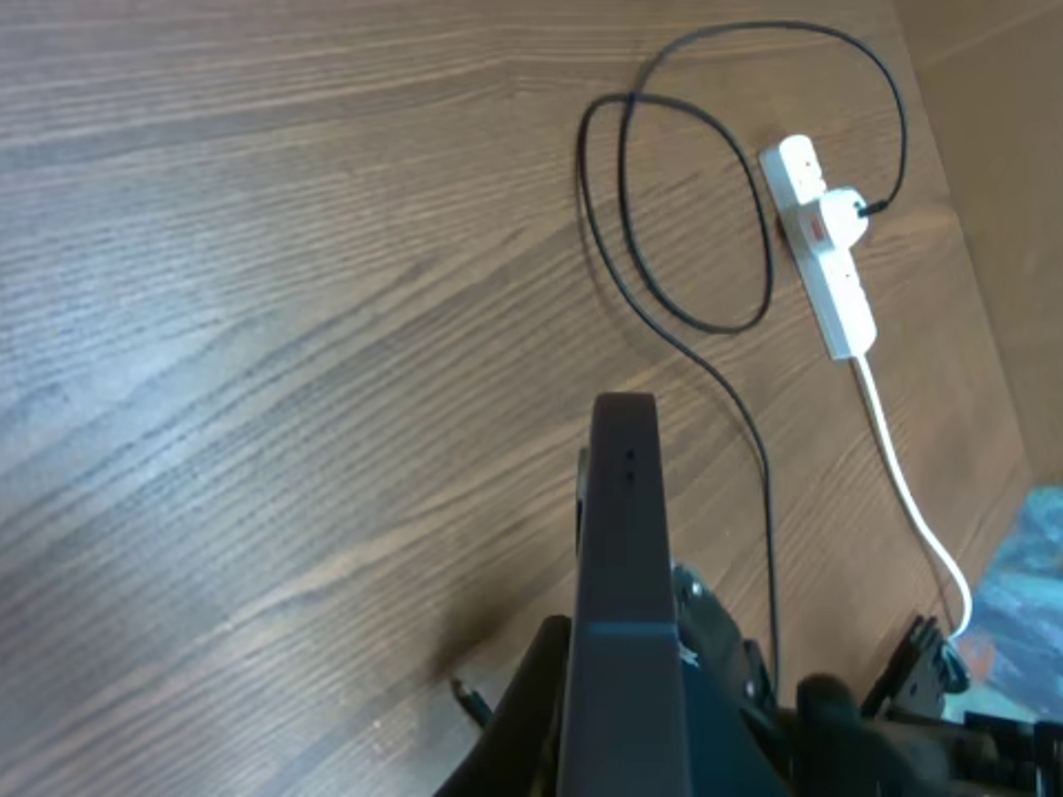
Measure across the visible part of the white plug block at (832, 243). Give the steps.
Actual span: about 20.4 cm
Edges: (795, 137), (869, 345)
Span in the image = sqrt((869 - 795)^2 + (345 - 137)^2) = 221 px
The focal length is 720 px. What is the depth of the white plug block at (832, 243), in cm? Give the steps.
Depth = focal length * actual span / span in the image = 720 * 20.4 / 221 = 66.5 cm
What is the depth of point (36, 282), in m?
0.286
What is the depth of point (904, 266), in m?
0.814
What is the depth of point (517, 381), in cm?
43.7
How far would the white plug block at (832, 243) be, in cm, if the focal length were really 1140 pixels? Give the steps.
Depth = focal length * actual span / span in the image = 1140 * 20.4 / 221 = 105.2 cm
